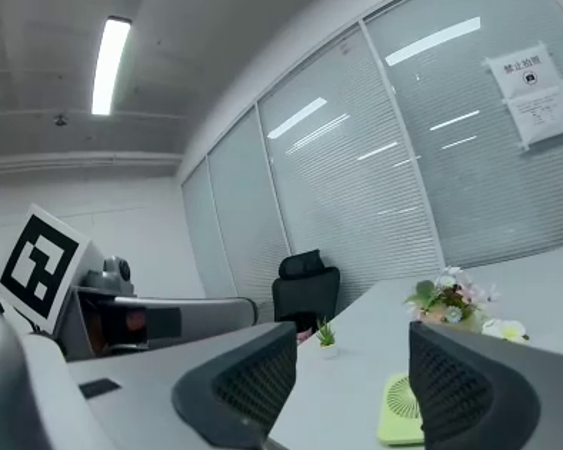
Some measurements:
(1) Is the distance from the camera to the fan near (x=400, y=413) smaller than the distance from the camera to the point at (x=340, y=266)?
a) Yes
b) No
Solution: a) Yes
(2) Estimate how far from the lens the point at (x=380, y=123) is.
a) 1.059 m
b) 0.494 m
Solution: a) 1.059 m
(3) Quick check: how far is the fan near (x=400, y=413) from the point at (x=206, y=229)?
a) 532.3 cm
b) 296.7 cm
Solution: b) 296.7 cm
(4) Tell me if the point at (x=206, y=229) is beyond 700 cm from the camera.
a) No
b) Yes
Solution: a) No
